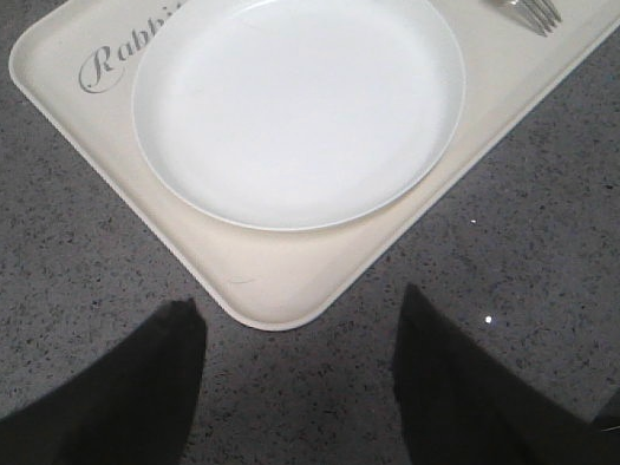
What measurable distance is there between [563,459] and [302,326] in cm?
21.7

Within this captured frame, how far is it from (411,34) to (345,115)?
6.6 centimetres

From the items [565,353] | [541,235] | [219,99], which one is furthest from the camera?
[219,99]

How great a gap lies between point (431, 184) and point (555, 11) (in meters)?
0.140

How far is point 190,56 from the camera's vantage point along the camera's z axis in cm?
35.1

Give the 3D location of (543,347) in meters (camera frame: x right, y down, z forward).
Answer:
(0.106, 0.052, 0.268)

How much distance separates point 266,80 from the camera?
0.343 m

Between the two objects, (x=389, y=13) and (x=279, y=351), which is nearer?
(x=279, y=351)

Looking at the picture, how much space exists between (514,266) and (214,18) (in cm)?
23.0

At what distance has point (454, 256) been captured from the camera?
0.290m

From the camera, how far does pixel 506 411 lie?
78mm

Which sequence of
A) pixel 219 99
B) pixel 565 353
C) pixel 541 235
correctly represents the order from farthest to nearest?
pixel 219 99, pixel 541 235, pixel 565 353

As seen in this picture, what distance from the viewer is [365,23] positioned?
0.355 m

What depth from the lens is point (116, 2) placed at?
38.6 cm

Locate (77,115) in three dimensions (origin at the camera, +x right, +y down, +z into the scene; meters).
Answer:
(-0.141, -0.071, 0.348)

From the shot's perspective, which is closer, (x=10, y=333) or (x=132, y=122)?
(x=10, y=333)

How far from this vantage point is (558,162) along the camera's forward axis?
306mm

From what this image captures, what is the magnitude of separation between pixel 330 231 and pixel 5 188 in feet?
0.624

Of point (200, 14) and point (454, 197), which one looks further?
point (200, 14)

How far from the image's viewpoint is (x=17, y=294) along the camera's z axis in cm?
30.3

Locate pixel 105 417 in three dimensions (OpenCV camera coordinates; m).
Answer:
(-0.027, 0.024, 0.077)

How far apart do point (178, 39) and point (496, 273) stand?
22.9 centimetres

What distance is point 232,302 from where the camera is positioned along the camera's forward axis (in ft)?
0.938
